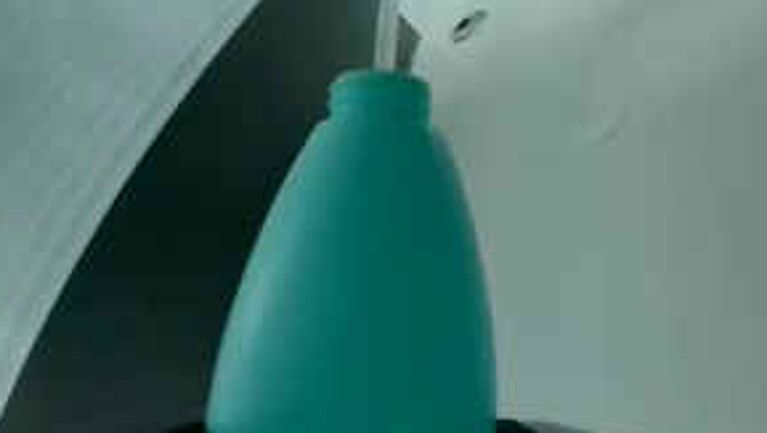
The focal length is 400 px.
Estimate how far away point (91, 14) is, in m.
0.382
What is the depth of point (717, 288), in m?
0.176
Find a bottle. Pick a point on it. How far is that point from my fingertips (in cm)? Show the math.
Where the fingertips would meet: pixel (375, 414), depth: about 11.0 cm
Bottle: pixel (351, 413), depth: about 6.3 cm
Ahead = object depth - fingertip depth = 6.3 - 11.0 = -4.7 cm
Right of the fingertips: about -0.7 cm
Down from the fingertips: about -2.3 cm
Straight-line distance = sqrt(ahead^2 + right^2 + down^2) = sqrt((-4.7)^2 + (-0.7)^2 + (-2.3)^2) = 5.3 cm
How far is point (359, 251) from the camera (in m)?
0.069
